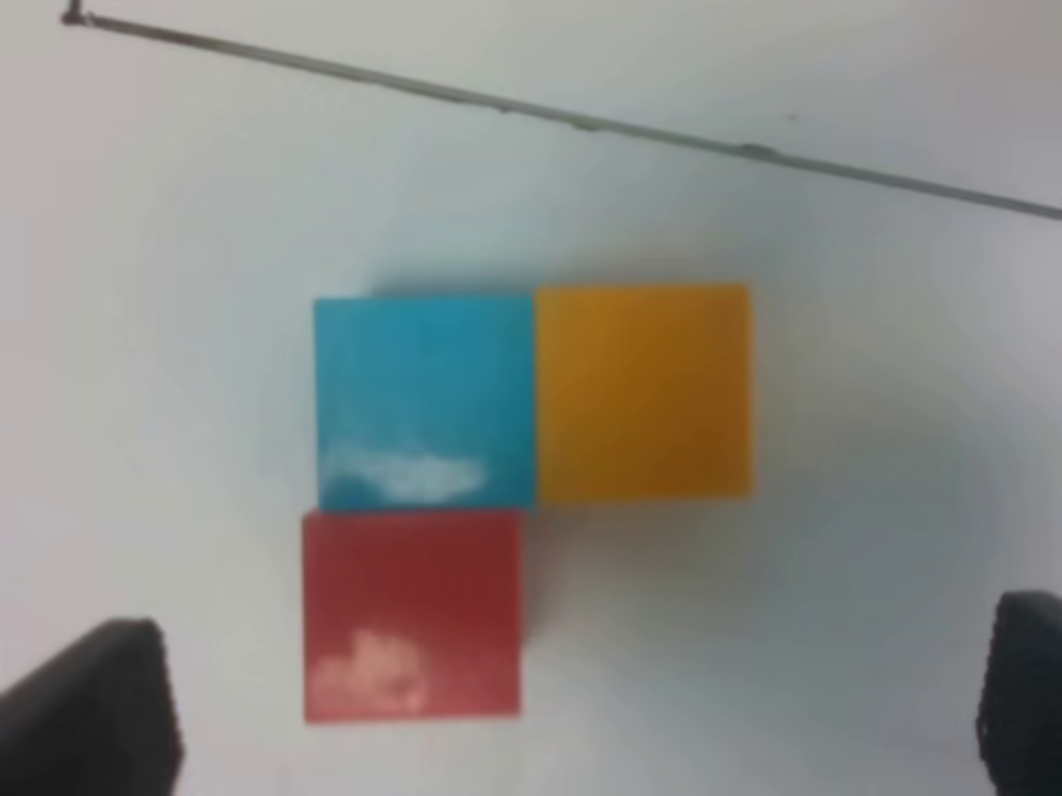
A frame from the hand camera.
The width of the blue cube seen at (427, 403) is 3.9 cm.
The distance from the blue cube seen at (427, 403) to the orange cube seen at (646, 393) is 4.0 cm.
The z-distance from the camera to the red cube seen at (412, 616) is 17.9 cm.
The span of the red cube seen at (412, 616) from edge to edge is 3.9 cm.
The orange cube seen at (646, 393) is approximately 3.9 cm in width.
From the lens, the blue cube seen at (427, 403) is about 18.3 cm away.
